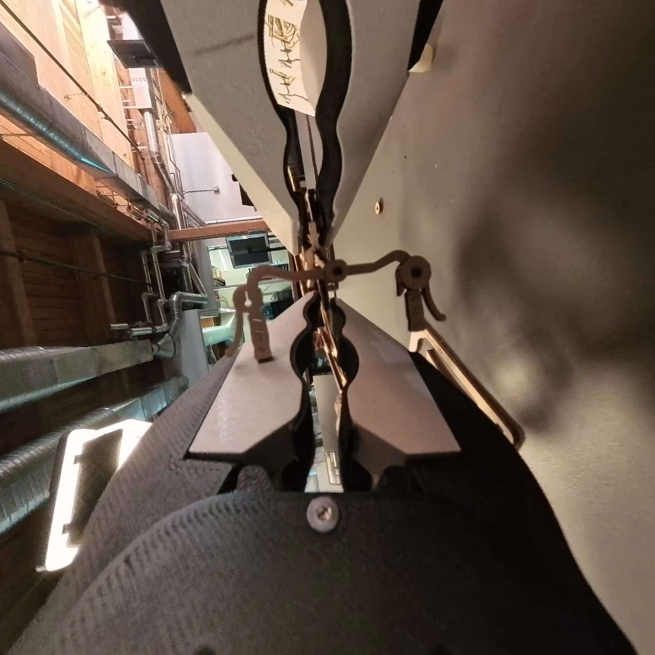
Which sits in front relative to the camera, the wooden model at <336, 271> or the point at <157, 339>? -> wooden model at <336, 271>
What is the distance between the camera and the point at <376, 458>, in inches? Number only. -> 2.7
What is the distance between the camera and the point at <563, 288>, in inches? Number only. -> 3.3
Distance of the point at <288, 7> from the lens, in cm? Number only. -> 20.5
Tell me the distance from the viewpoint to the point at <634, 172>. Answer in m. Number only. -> 0.063
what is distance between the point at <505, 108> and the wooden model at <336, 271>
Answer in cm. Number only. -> 7.8
